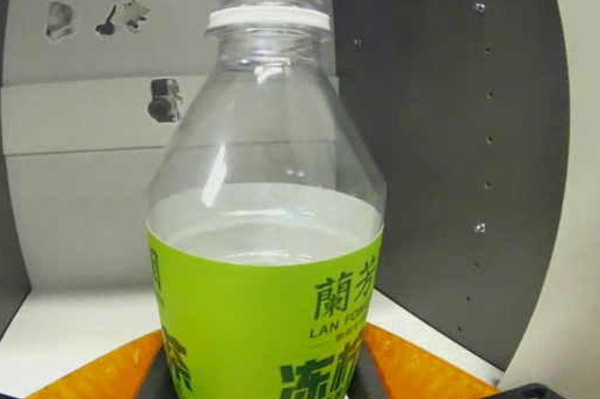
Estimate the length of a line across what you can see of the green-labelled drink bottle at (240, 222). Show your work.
True size: about 6.0 cm
Edges: (148, 218), (383, 229)
Apparent size = sqrt((383 - 148)^2 + (229 - 218)^2) = 235 px
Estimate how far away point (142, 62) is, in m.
0.353
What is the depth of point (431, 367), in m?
0.091
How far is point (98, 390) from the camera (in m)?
0.082
